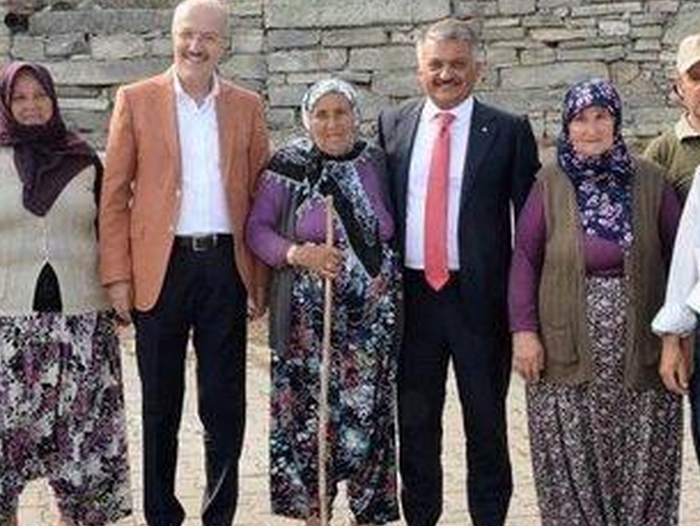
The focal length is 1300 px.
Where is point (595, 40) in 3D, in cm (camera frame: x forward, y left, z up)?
(949, -180, 163)

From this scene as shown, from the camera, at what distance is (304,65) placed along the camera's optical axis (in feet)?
30.6

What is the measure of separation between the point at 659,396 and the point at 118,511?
1.91 meters

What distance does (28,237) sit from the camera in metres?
4.36

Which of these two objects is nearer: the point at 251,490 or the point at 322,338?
the point at 322,338

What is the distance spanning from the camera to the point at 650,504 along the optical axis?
166 inches

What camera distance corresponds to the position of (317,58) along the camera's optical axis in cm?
933

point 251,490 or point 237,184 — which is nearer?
point 237,184

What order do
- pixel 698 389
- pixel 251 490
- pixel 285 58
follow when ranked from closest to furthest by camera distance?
pixel 698 389
pixel 251 490
pixel 285 58

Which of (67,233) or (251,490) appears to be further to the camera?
(251,490)

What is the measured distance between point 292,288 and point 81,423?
0.89m

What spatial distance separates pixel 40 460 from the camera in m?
4.50

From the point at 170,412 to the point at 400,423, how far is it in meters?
0.80

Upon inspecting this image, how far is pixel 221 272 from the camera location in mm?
4432

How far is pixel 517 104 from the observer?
9.50 metres

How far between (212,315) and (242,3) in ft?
17.5

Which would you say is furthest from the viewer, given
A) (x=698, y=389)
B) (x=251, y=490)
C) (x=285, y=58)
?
(x=285, y=58)

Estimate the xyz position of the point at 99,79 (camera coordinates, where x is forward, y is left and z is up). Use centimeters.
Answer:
(932, 181, 133)

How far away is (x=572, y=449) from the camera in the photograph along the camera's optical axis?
4.22m

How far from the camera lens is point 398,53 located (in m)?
9.32

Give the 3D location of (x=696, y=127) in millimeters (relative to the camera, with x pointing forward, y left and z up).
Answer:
(4396, -1172, 458)

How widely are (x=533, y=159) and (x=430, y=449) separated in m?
1.06

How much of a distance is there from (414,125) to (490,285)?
62 centimetres
